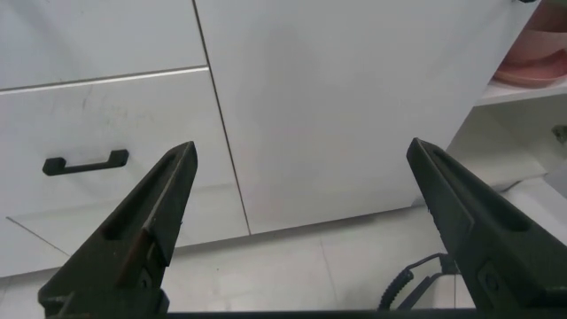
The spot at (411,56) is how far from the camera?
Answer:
About 0.364 m
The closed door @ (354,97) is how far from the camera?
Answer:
About 0.397 m
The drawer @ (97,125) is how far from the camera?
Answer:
About 0.348 m
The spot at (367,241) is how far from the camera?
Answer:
About 0.759 m
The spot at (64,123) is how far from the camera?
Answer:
About 0.337 m
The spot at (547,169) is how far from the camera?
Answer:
About 0.720 m
